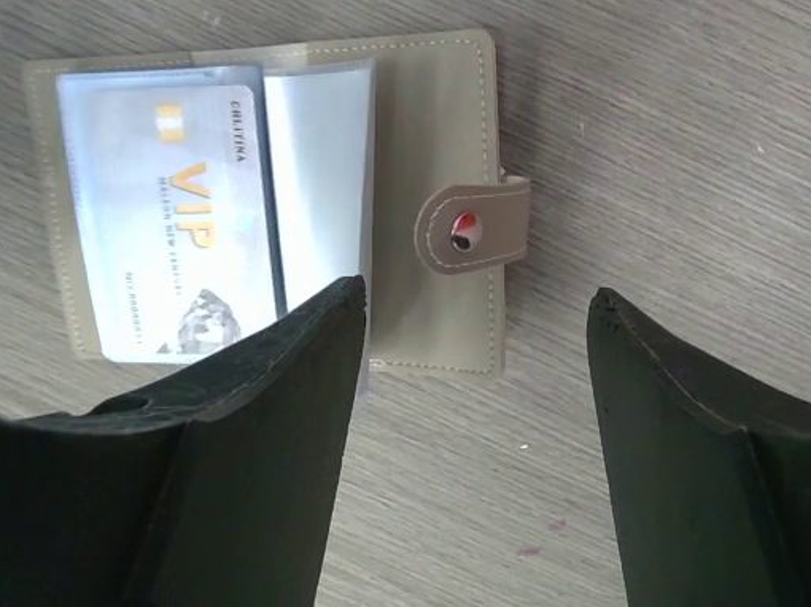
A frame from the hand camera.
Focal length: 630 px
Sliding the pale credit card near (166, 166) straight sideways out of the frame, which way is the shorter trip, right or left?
Left
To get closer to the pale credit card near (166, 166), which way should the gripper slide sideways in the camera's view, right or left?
Left
